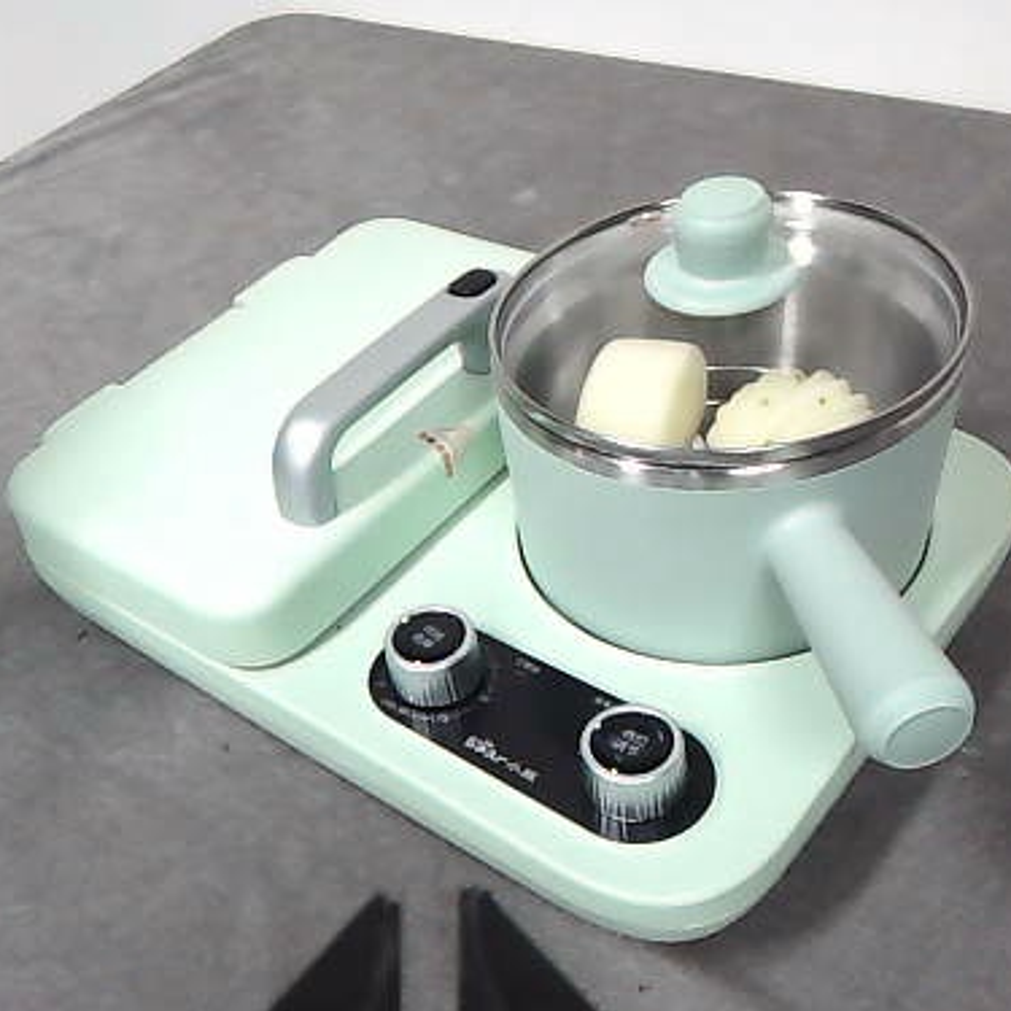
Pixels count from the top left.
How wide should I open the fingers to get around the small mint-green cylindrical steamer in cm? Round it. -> ~14 cm
